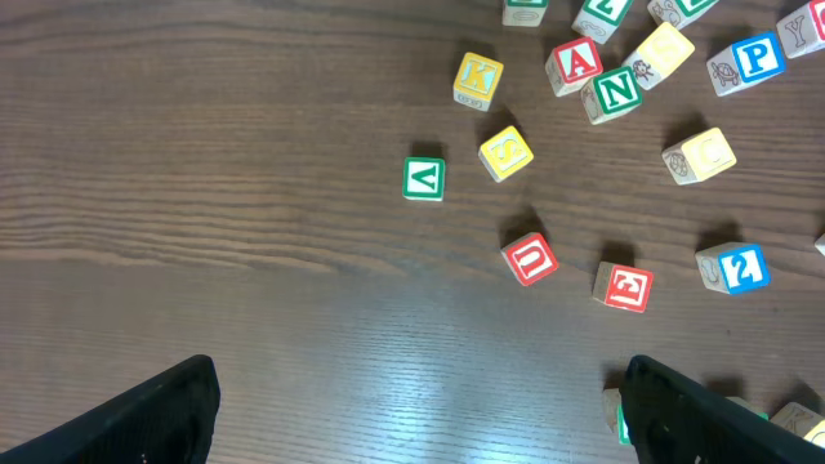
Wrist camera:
(1) I need the width of the green block at pixel 426,169.
A. 3.0 centimetres
B. 5.6 centimetres
Solution: A
(2) I need the width of the yellow block at pixel 665,49.
A. 5.3 centimetres
B. 1.6 centimetres
C. 3.0 centimetres
Solution: C
(3) I need the width of the yellow-faced cube at pixel 505,154.
A. 1.6 centimetres
B. 7.2 centimetres
C. 3.4 centimetres
Solution: C
(4) need distance the yellow block at pixel 665,49 to the green block at pixel 426,169
A. 19.4 centimetres
B. 4.8 centimetres
C. 9.7 centimetres
Solution: A
